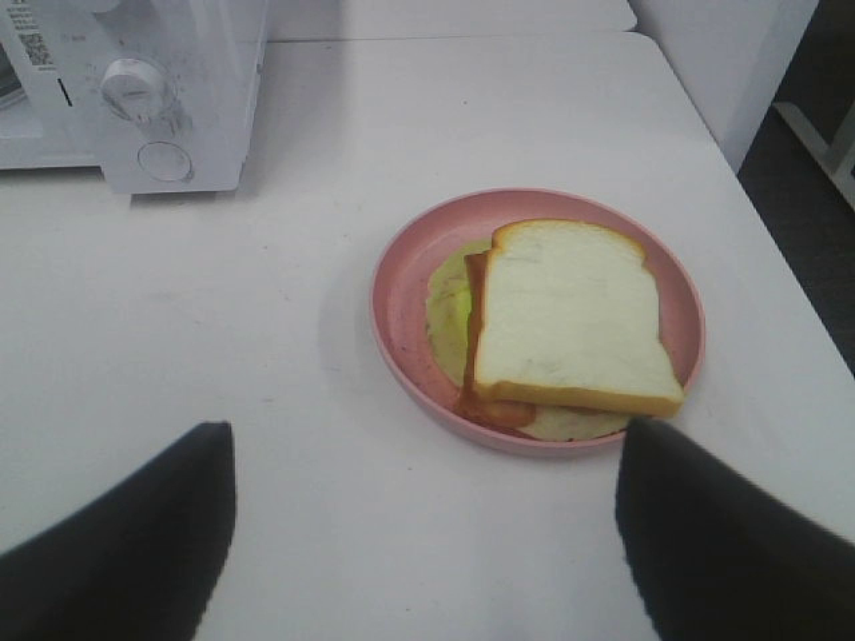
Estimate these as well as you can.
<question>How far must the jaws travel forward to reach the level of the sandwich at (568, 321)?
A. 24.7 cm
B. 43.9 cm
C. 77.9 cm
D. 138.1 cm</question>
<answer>A</answer>
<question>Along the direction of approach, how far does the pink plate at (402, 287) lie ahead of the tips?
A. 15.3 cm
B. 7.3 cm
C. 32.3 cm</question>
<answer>C</answer>
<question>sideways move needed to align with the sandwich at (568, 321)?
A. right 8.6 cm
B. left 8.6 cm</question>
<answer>A</answer>
